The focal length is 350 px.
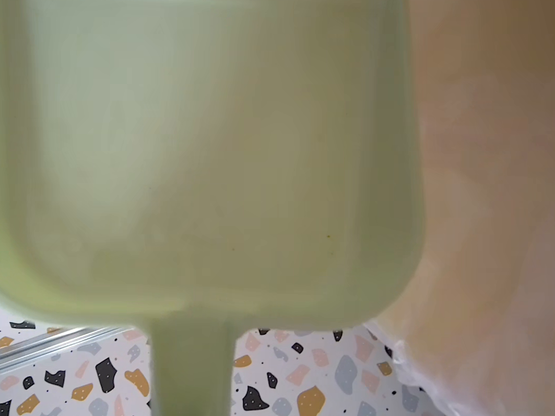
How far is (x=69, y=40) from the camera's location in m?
0.09

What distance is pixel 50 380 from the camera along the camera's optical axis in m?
0.55

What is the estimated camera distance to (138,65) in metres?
0.10

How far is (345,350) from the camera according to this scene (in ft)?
2.17

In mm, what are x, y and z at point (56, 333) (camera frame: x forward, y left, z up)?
(579, 420, -225)

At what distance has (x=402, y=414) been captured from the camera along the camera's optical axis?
0.60 metres

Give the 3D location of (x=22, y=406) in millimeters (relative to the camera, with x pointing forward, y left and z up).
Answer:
(516, 454, -335)

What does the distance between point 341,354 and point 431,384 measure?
1.918 ft

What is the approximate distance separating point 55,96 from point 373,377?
2.173ft

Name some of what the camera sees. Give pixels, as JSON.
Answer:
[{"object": "dustpan", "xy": [191, 134]}]

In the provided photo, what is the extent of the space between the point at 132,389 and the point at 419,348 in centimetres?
60.2

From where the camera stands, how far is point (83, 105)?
0.09 meters

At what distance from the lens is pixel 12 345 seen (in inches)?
21.59

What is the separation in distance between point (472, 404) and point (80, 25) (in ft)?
0.46

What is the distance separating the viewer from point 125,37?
99mm
